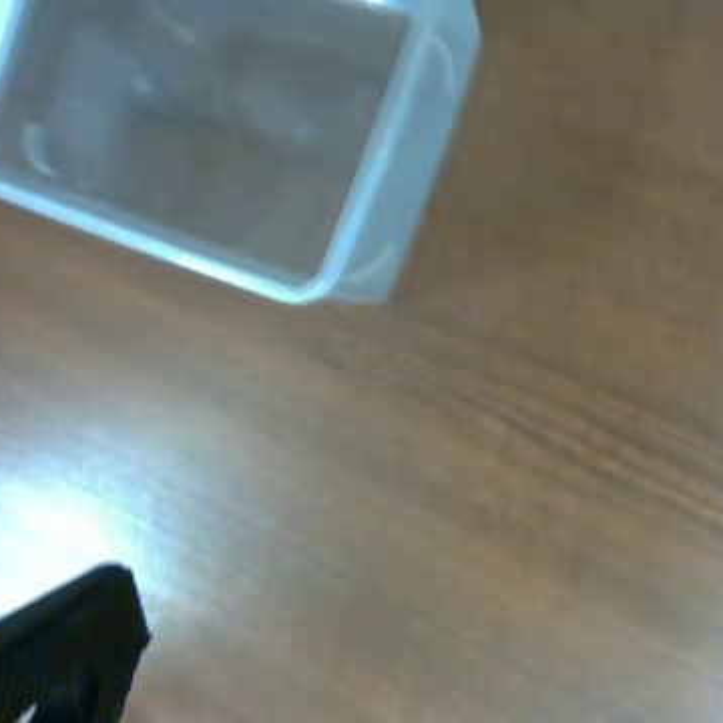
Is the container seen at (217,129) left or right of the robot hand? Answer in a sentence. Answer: From the hand's current position, the container seen at (217,129) is to the left.
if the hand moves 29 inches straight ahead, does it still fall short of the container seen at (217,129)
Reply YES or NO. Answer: NO
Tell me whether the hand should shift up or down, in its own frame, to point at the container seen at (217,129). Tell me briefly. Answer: Shift up.
